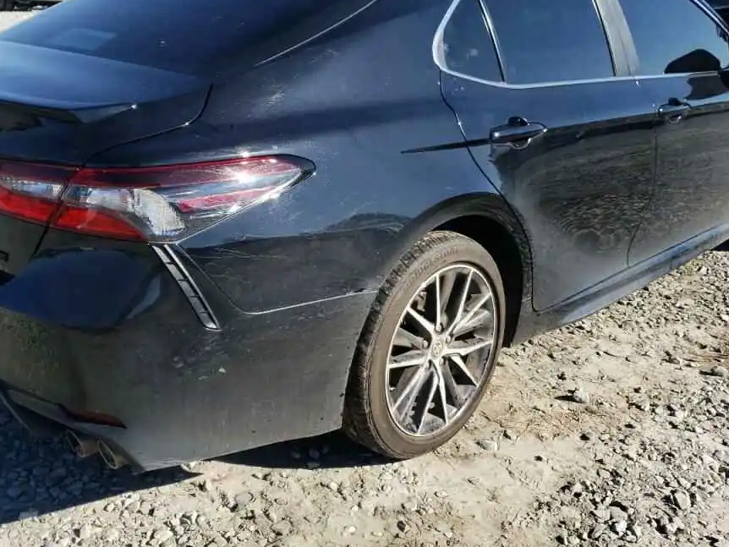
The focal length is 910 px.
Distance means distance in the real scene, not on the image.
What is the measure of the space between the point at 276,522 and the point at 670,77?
257 centimetres

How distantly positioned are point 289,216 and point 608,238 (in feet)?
5.63

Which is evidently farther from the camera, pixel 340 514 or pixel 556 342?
pixel 556 342

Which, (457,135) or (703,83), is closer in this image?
(457,135)

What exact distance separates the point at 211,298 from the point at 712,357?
2580mm

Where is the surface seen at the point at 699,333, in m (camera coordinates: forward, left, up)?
(4.31, -1.54, -0.27)

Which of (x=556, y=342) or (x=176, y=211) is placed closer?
(x=176, y=211)

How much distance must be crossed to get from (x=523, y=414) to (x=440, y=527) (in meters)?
0.82

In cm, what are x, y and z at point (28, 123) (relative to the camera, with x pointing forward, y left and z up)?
(234, 89, 39)

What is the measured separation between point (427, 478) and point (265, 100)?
1.38 m

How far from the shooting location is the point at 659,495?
9.93 feet

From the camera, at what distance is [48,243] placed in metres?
2.31

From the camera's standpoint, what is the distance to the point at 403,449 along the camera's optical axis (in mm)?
3062

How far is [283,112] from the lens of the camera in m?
2.53

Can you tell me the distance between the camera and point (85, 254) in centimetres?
228

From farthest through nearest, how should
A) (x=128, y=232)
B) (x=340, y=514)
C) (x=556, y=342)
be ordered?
(x=556, y=342), (x=340, y=514), (x=128, y=232)

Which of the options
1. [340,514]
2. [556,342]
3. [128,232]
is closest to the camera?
[128,232]

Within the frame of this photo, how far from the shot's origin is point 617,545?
9.10ft

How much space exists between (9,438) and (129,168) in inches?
53.8

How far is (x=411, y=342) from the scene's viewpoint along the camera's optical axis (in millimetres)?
2987

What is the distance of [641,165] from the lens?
12.4 feet

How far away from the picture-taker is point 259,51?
2.65 m

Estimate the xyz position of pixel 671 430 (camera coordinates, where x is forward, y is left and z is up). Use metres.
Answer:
(3.44, -1.12, -0.57)
